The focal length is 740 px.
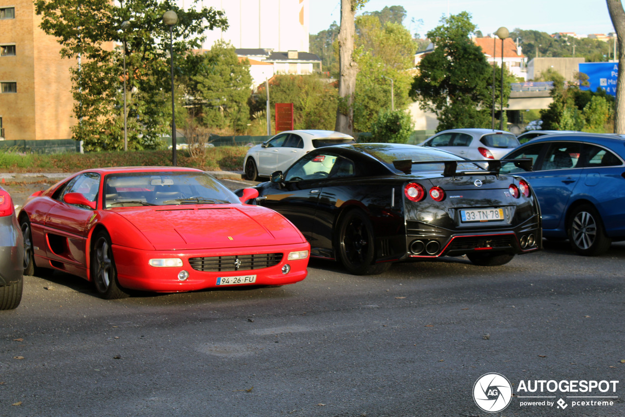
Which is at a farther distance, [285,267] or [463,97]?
[463,97]

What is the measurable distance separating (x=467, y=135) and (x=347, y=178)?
1386cm

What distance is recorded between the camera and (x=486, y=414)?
390 cm

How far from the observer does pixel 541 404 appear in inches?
160

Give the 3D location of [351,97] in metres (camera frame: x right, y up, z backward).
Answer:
(1.47, 4.23, -28.00)

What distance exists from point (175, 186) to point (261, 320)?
2.37m

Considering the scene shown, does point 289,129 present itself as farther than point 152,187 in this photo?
Yes

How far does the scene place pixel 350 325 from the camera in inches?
233

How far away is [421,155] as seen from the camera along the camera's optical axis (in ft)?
28.8

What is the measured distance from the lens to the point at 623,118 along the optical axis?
956 inches

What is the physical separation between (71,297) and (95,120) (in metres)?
24.0

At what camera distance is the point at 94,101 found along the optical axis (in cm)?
2906

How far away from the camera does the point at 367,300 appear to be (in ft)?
22.9

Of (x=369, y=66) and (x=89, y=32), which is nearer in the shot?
(x=89, y=32)

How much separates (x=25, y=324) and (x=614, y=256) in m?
7.51

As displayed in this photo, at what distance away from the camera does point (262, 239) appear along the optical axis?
7.01 meters

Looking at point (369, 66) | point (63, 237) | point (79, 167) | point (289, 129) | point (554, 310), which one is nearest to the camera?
point (554, 310)

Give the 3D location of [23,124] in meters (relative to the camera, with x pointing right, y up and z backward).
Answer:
(-23.13, 6.72, -59.06)

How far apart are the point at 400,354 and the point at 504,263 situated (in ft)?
14.8

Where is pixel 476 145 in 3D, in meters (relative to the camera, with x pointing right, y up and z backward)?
(4.73, 1.81, -21.23)

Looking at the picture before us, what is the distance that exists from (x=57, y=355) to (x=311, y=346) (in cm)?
175

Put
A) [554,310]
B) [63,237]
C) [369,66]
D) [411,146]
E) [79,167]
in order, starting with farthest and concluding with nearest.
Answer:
[369,66] > [79,167] > [411,146] > [63,237] > [554,310]

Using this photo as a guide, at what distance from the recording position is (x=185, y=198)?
7.80 metres
